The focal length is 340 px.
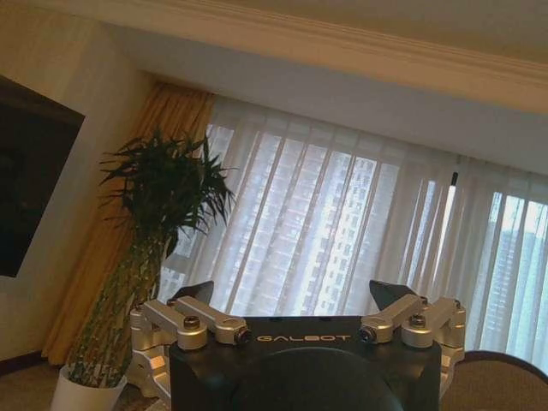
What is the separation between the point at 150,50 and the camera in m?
2.20

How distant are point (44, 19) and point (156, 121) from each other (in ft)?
2.95

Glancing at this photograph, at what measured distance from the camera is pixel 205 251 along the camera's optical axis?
2588mm

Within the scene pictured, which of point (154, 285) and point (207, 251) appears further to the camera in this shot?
point (207, 251)

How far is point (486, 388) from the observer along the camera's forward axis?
162.4 centimetres

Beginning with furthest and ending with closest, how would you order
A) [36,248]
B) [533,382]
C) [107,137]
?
1. [107,137]
2. [36,248]
3. [533,382]

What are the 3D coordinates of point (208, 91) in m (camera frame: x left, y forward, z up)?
(0.503, 2.556, 0.909)

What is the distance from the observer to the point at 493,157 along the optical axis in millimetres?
2206

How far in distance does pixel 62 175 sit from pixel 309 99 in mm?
1656

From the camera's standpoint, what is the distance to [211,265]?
100.72 inches

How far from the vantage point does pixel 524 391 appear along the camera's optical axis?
1.60m

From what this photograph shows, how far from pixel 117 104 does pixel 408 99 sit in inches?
77.17

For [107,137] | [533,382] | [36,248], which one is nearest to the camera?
[533,382]

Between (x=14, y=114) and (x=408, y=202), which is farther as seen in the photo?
(x=408, y=202)

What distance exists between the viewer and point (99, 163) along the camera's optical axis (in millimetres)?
2411

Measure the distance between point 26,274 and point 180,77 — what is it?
1.66 metres

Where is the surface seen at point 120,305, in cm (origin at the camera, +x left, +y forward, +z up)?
(82.1, 178.7, -50.3)

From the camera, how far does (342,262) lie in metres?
2.46

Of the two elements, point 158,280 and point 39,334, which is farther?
point 39,334

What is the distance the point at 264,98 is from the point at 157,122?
0.88 meters

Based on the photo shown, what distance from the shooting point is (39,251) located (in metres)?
2.15

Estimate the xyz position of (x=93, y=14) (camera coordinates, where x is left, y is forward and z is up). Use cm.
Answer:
(109.3, 201.9, 118.9)

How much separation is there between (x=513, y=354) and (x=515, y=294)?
1.290 ft
